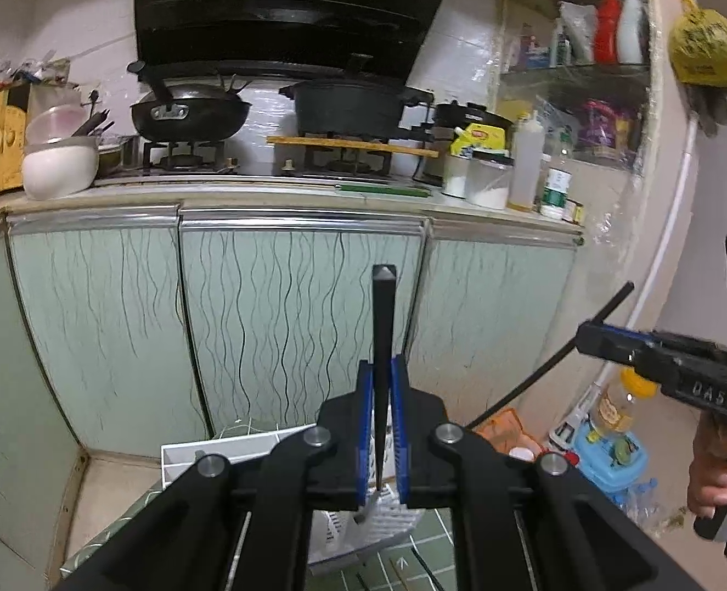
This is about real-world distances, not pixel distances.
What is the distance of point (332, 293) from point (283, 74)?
2.505 feet

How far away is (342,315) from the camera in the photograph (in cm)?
66.2

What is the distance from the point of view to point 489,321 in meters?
0.744

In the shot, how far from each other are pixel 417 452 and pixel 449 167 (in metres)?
0.781

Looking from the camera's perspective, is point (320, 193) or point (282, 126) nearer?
point (320, 193)

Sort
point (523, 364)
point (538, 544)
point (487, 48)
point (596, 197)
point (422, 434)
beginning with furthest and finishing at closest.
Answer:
point (487, 48), point (523, 364), point (596, 197), point (422, 434), point (538, 544)

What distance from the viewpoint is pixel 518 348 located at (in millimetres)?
818

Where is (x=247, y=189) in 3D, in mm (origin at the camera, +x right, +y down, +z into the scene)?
(-198, -178, 531)

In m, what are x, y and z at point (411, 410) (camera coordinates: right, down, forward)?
(0.013, 0.032, 0.089)

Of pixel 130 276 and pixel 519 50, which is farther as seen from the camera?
pixel 519 50

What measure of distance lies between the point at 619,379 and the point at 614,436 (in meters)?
0.174

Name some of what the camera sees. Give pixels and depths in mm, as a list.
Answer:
- black chopstick (382, 331): 103 mm
- blue plastic toy (611, 460): 655 mm
- wok (189, 114): 580 mm
- pot (350, 106): 694 mm

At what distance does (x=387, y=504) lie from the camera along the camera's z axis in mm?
252

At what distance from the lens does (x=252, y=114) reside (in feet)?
3.105

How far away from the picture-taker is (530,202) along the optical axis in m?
0.721

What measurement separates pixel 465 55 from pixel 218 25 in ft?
2.824

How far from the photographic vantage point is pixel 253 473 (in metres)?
0.070

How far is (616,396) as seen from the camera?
700mm
